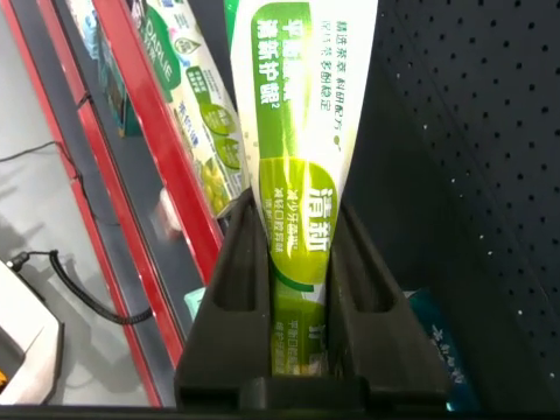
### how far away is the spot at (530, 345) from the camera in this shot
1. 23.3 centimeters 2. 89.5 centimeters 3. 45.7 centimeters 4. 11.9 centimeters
3

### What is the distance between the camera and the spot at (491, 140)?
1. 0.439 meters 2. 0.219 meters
1

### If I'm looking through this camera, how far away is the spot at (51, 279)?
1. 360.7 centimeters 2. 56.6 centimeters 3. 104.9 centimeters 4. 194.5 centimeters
3

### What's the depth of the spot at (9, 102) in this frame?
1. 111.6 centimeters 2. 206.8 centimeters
1

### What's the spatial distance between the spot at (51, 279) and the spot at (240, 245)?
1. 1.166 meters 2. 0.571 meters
1

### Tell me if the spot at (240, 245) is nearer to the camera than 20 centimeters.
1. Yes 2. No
1

